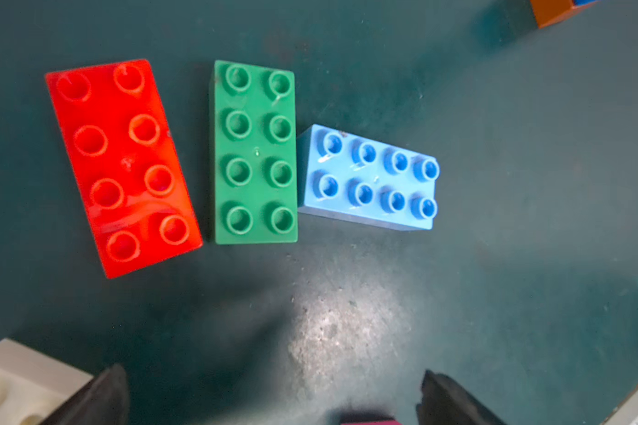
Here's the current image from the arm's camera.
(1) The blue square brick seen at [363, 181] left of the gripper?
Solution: No.
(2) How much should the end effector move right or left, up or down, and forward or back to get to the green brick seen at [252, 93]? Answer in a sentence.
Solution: The TCP reaches the green brick seen at [252, 93] after a tool-frame translation of 0.008 m to the left, 0.075 m up and 0.059 m forward.
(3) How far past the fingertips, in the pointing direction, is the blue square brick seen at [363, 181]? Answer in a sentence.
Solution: Along the gripper's pointing direction, the blue square brick seen at [363, 181] lies ahead of the fingertips by 0.057 m.
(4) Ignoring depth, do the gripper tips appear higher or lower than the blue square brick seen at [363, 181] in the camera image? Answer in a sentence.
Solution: The gripper tips are lower in the camera image.
